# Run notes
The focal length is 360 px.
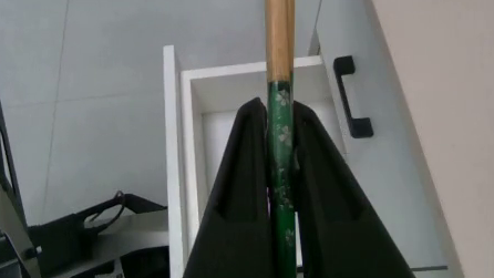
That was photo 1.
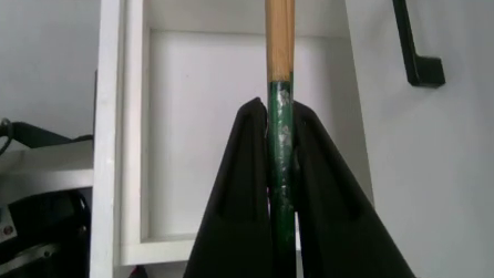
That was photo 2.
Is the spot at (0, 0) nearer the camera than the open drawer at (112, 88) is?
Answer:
No
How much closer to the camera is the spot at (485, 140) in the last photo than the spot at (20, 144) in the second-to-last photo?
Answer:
98.8 centimeters
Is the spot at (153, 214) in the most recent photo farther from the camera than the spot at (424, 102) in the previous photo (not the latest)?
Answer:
Yes
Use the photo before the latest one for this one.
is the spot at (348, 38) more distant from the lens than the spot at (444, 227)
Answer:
Yes
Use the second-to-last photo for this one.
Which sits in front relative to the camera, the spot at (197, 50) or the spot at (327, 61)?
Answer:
The spot at (327, 61)
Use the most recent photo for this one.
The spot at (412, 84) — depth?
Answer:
Around 26.5 centimeters
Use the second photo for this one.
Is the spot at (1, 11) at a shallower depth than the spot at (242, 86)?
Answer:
No
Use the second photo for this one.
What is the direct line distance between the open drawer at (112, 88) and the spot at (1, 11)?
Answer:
Around 81.1 centimeters
